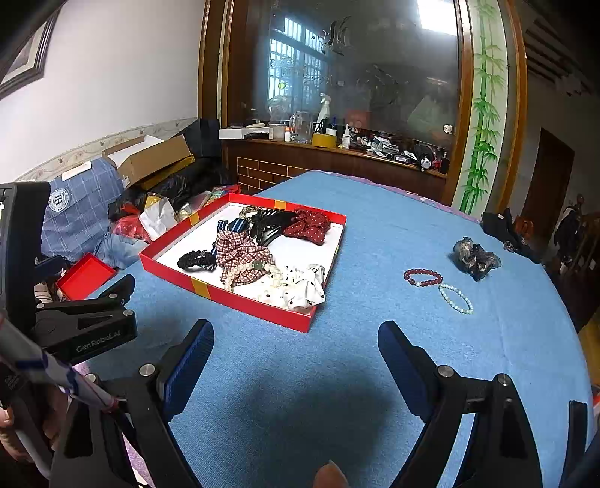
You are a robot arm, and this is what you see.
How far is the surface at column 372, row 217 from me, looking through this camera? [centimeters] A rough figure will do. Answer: about 51 cm
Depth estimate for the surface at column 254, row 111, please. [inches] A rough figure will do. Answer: about 48 in
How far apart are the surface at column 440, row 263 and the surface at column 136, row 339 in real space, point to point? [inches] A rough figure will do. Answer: about 19 in
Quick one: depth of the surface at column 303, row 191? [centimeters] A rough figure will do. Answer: about 62 cm
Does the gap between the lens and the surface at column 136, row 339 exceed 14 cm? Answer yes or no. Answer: yes
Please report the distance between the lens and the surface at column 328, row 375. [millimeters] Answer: about 203 mm
